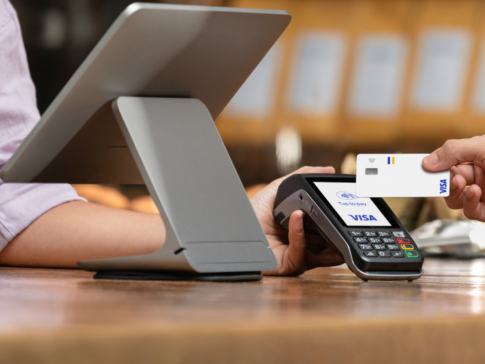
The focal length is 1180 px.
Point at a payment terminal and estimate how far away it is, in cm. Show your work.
Position in the image: (351, 226)
Opposite edges: (285, 180), (421, 273)
Apparent size = sqrt((421 - 285)^2 + (273 - 180)^2) = 165 px
Real size ≈ 16.1 cm
Depth = focal length * real size / apparent size = 1180 * 16.1 / 165 = 115.1 cm
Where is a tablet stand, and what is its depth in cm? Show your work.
Position in the image: (187, 197)
Opposite edges: (154, 98), (216, 279)
Apparent size = sqrt((216 - 154)^2 + (279 - 98)^2) = 191 px
Real size ≈ 16.7 cm
Depth = focal length * real size / apparent size = 1180 * 16.7 / 191 = 103.2 cm
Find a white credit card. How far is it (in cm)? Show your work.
Position in the image: (398, 177)
Opposite edges: (357, 173), (447, 182)
Apparent size = sqrt((447 - 357)^2 + (182 - 173)^2) = 90 px
Real size ≈ 8.9 cm
Depth = focal length * real size / apparent size = 1180 * 8.9 / 90 = 116.7 cm
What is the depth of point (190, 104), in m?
1.083
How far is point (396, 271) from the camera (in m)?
1.119
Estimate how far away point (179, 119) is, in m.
1.061
